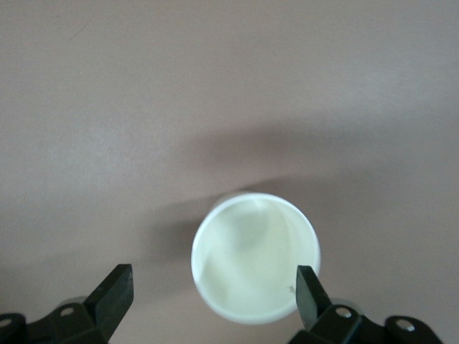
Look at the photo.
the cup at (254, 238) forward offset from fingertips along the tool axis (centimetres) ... 7.3
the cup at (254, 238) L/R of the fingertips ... right
